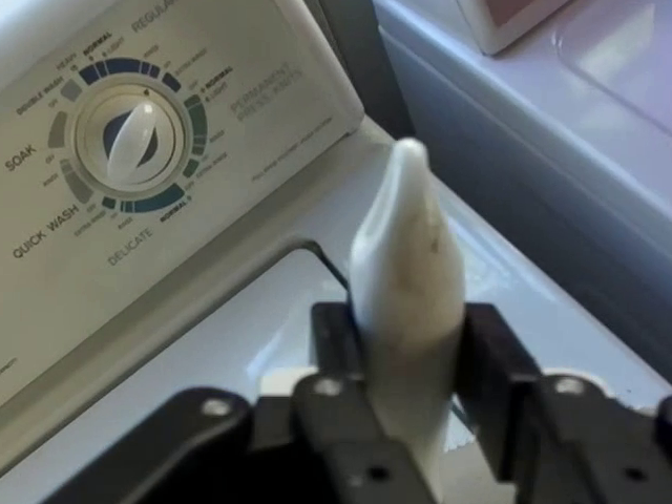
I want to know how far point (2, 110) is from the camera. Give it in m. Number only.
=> 0.427
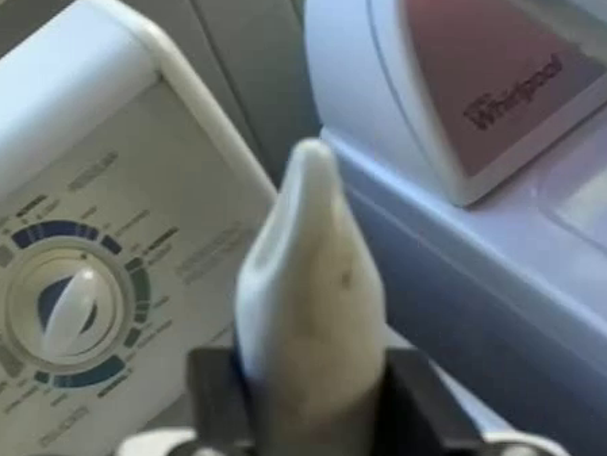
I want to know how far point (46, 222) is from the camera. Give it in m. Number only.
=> 0.513
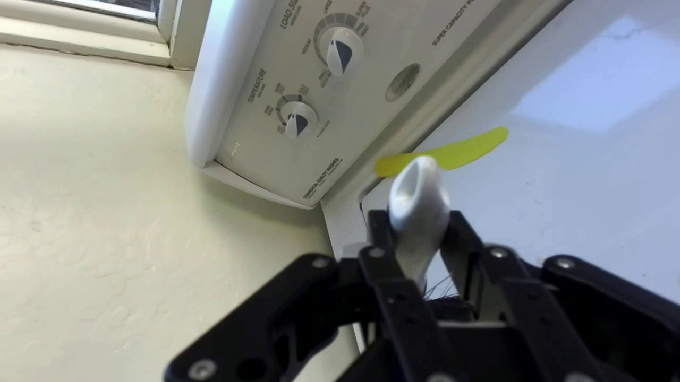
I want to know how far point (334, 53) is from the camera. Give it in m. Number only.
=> 0.311
